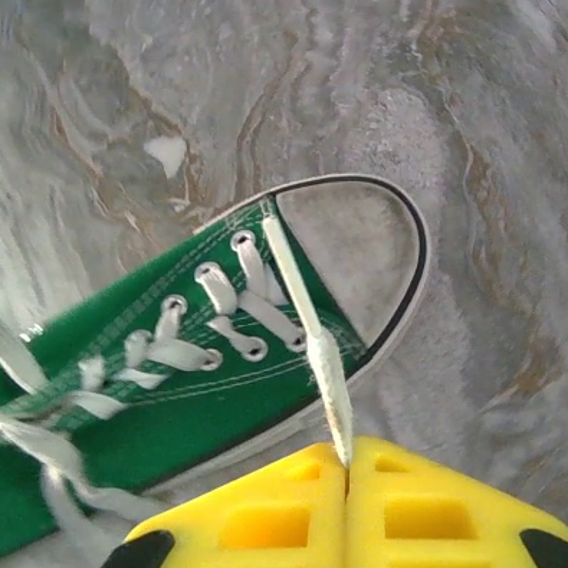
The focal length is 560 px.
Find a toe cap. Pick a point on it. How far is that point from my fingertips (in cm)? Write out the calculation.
Where the fingertips would meet: at (346, 469), depth ~ 9.3 cm
Toe cap: at (358, 227), depth ~ 22.3 cm
Ahead = object depth - fingertip depth = 22.3 - 9.3 = 13.0 cm
Right of the fingertips ~ 0.6 cm
Down from the fingertips ~ -4.7 cm
Total distance = sqrt(ahead**2 + right**2 + down**2) = sqrt(13.0**2 + 0.6**2 + (-4.7)**2) = 13.8 cm
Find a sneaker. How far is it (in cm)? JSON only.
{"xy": [176, 371], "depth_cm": 20.6}
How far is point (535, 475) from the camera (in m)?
0.243
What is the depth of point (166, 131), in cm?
27.1
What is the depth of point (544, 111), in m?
0.302
